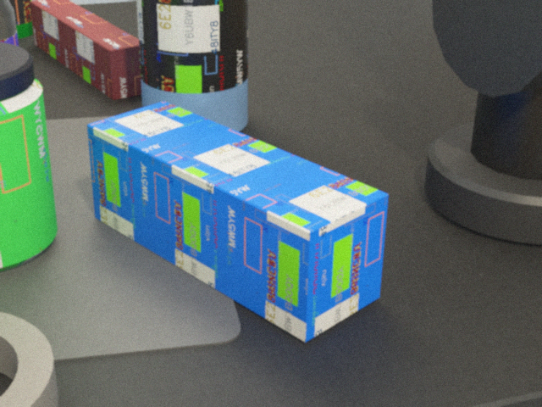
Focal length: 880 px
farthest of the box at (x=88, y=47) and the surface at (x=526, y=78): The box at (x=88, y=47).
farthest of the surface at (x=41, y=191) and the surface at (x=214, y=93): The surface at (x=214, y=93).
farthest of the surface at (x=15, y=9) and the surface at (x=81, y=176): The surface at (x=15, y=9).
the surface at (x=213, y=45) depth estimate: 26 inches.
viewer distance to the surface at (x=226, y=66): 27 inches.
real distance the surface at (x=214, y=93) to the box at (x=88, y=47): 7 inches.
